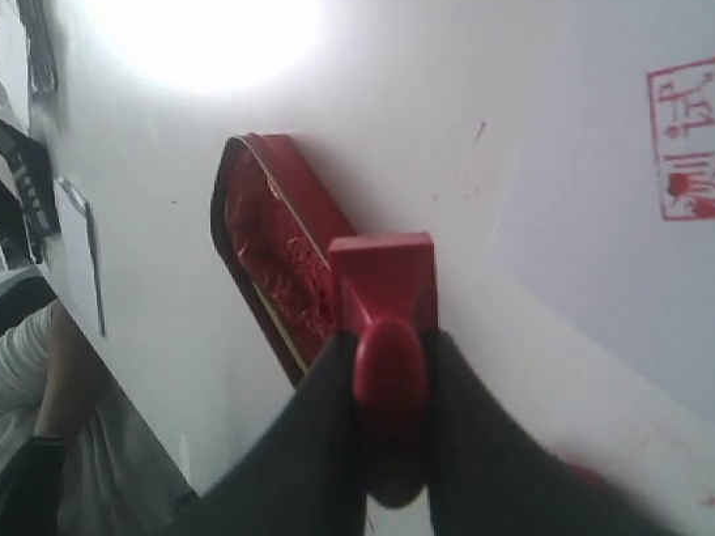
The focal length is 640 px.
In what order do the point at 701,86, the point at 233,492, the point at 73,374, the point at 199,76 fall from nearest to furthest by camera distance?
1. the point at 233,492
2. the point at 701,86
3. the point at 199,76
4. the point at 73,374

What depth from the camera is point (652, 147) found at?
0.561 ft

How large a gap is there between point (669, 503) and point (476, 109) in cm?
13.6

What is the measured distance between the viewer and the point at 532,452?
0.254 ft

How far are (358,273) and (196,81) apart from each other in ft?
1.144

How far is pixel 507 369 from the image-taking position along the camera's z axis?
235mm

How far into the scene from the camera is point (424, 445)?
0.317 ft

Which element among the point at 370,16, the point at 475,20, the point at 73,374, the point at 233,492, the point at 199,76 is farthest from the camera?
the point at 73,374

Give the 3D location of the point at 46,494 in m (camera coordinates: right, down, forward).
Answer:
(-0.205, 0.149, 0.447)

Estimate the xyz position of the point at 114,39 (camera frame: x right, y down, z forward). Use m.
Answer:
(-0.207, -0.195, 0.548)

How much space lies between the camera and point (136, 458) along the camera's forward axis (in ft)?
3.276

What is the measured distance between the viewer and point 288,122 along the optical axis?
1.095 ft

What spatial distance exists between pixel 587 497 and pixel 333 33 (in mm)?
253

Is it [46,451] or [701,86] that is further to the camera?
[46,451]

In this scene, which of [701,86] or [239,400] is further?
[239,400]

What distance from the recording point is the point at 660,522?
195mm

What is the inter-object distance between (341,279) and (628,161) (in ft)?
0.343

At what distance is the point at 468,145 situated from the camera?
0.227 m

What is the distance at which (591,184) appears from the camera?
18.9 centimetres

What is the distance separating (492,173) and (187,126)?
292 millimetres

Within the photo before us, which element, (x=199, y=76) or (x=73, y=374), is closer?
(x=199, y=76)

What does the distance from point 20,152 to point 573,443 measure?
33.31 inches

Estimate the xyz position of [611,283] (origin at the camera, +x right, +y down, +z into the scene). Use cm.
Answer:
(7.5, 0.4, 19.1)
